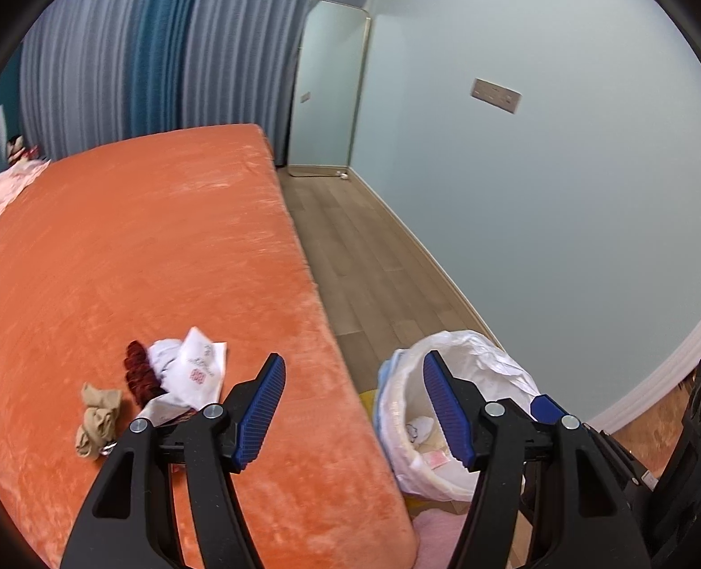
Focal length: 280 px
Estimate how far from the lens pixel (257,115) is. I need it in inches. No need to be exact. 62 inches.
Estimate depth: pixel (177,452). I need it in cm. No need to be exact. 6 centimetres.
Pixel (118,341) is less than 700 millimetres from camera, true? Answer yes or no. Yes.
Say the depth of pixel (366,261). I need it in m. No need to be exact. 1.34 metres.
